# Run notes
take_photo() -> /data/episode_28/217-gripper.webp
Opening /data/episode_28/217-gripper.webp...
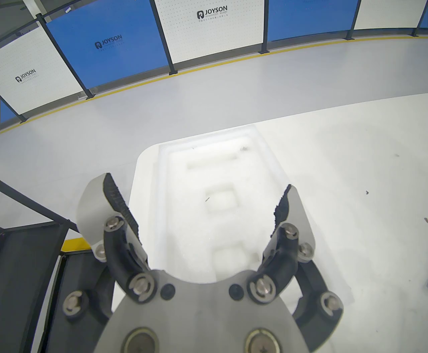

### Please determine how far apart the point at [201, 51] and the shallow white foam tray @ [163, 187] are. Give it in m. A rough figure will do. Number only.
2.8

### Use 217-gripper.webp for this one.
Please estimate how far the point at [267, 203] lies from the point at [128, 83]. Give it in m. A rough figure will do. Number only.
3.0

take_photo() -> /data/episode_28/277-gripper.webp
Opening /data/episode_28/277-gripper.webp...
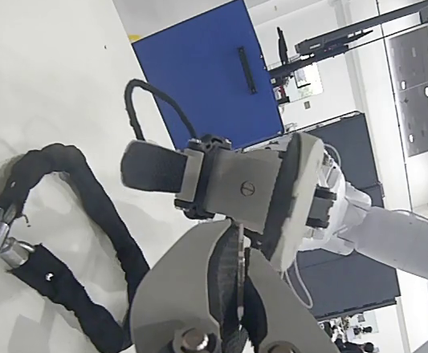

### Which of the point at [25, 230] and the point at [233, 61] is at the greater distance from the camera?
point at [233, 61]

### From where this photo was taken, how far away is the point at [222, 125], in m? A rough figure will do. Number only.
1.3

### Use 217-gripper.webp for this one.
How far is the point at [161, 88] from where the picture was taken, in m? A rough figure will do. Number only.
2.2

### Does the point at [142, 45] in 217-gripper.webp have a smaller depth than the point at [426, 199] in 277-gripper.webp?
yes

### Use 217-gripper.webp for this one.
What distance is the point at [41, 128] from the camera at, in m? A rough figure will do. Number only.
2.2

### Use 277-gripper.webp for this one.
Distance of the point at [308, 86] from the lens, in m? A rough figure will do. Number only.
5.9

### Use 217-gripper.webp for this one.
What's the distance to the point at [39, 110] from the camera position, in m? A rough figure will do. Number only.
2.5

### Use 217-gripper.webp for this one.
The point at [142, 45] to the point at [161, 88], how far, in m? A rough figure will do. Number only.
0.7

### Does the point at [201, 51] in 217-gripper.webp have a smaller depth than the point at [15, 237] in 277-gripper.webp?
no

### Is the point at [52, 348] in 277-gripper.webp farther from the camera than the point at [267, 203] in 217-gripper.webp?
yes

